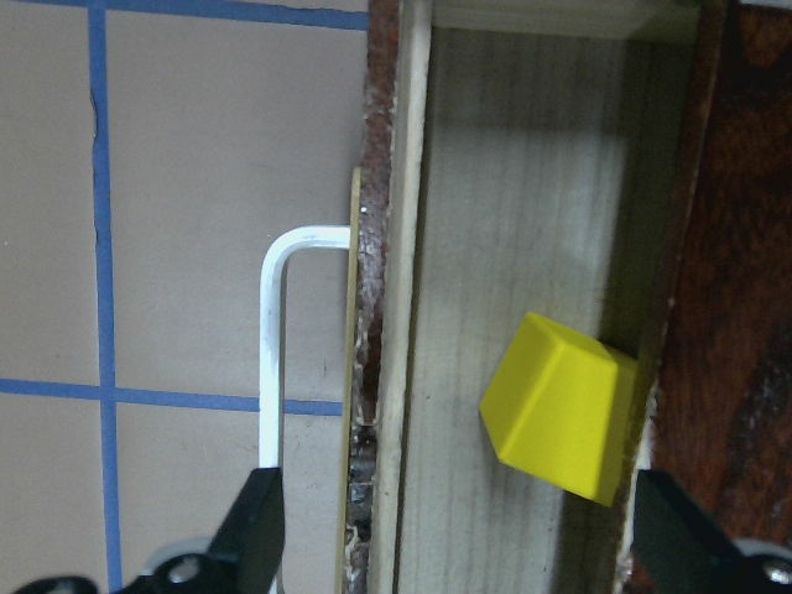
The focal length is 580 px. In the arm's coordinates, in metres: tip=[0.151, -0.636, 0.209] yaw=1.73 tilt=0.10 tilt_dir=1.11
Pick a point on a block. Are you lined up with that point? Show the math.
Block: at (553, 408)
Going straight down, the gripper lands at: (421, 334)
Offset right in the image ≈ 0.042 m
Offset up in the image ≈ -0.012 m
Image right, in the arm's axes = (cos(yaw), sin(yaw)) = (cos(1.73), sin(1.73)) = (-0.159, 0.987)
Image up, in the arm's axes = (-sin(yaw), cos(yaw)) = (-0.987, -0.159)
Move = offset right × image right + offset up × image up = 0.042 × (-0.159, 0.987) + (-0.012) × (-0.987, -0.159) = (0.005, 0.043) m
New position = tip + move = (0.151, -0.636) + (0.005, 0.043) = (0.156, -0.593) m
Length of the move = √(0.005² + 0.043²) = 0.043 m
Lined up (within 0.02 m)? 0.043 ≥ 0.02, so no
